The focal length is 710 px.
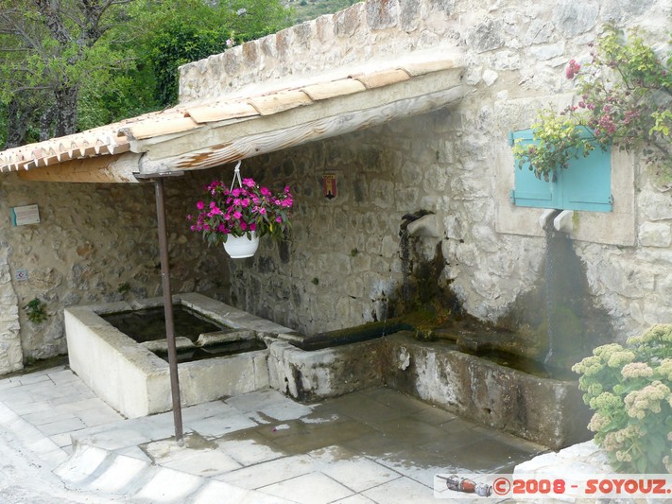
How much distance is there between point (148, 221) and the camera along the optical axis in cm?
881

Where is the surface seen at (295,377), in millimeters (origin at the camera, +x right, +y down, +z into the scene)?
(-314, 974, 5516)

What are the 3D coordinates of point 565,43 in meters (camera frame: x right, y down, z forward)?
(1.46, -1.33, 4.52)

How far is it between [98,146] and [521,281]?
9.77ft

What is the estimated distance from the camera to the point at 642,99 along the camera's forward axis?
13.2 feet

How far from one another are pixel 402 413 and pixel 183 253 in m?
4.85

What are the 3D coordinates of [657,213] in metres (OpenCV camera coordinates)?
(1.84, -0.22, 4.05)

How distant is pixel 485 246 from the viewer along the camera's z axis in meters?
5.34

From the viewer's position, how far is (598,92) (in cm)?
418

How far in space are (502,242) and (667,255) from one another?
134cm

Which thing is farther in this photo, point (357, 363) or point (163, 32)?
point (163, 32)

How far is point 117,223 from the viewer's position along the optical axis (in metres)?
8.62

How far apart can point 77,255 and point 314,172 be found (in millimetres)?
3051

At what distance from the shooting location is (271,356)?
583 cm

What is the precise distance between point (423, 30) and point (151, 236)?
4.60 m

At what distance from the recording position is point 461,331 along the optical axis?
5359mm

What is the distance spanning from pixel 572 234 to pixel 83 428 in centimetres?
398

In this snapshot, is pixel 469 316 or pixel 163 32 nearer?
pixel 469 316

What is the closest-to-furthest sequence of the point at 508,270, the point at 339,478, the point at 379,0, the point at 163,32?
1. the point at 339,478
2. the point at 508,270
3. the point at 379,0
4. the point at 163,32

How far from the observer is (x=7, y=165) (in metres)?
6.26

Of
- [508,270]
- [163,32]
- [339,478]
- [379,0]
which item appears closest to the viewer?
[339,478]

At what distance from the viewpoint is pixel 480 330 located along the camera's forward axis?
5.34 meters

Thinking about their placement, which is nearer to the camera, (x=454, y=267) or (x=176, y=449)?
(x=176, y=449)
